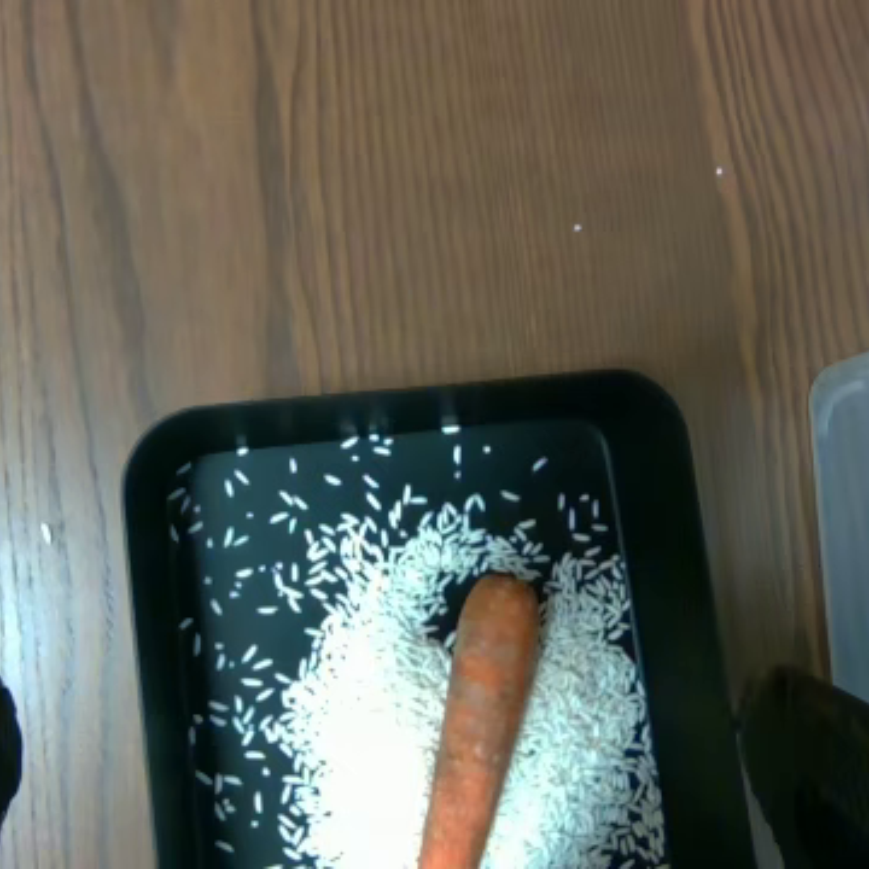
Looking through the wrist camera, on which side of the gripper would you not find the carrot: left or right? left
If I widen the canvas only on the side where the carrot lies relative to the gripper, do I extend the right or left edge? right
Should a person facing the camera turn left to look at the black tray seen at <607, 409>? yes
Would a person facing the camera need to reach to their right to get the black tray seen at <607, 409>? no
